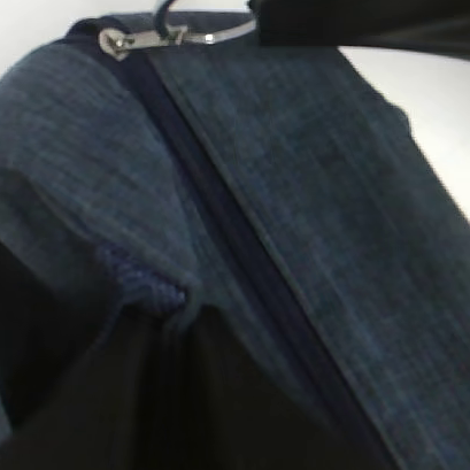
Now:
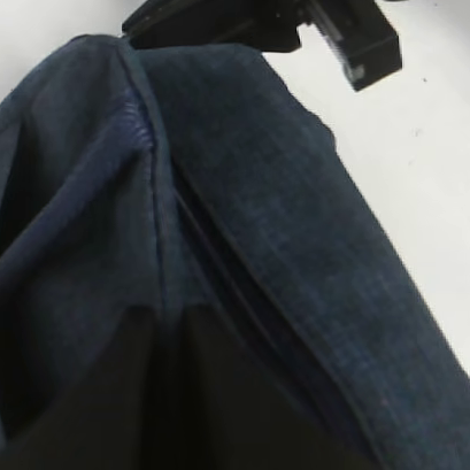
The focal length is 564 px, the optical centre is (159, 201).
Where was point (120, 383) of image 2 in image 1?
on the gripper
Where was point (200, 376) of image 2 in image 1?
on the gripper
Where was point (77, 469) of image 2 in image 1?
on the gripper
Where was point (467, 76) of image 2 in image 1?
out of view
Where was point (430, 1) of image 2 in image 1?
out of view
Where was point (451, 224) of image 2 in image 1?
out of view
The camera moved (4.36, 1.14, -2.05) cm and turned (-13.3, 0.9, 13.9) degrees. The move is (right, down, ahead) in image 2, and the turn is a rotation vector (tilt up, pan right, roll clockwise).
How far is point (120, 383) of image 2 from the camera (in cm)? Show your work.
In image 1: it moves with the camera, so can't triangulate
Depth by eye: about 8.5 cm
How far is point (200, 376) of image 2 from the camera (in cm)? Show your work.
In image 1: it moves with the camera, so can't triangulate
Depth by eye: about 8.8 cm
